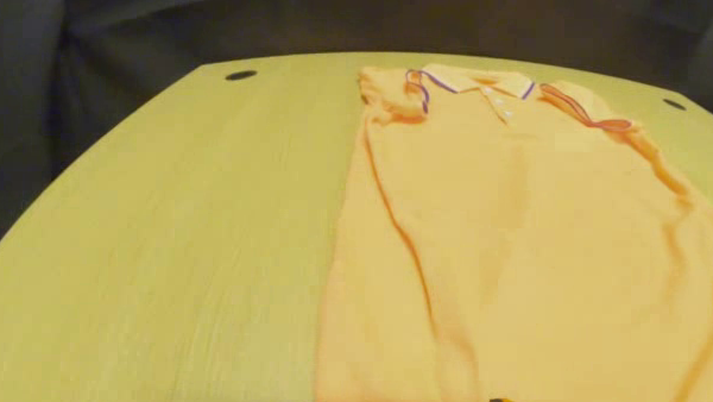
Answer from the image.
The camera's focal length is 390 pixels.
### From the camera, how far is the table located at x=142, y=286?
The table located at x=142, y=286 lies at roughly 22.0 centimetres from the camera.

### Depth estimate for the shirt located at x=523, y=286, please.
From the lens, the shirt located at x=523, y=286 is about 20.6 centimetres away.

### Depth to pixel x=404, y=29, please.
The camera sees pixel x=404, y=29 at a depth of 69.1 centimetres.

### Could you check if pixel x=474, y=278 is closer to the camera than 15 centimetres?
no

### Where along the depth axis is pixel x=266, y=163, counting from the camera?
Along the camera's viewing axis, pixel x=266, y=163 is 34.6 centimetres out.

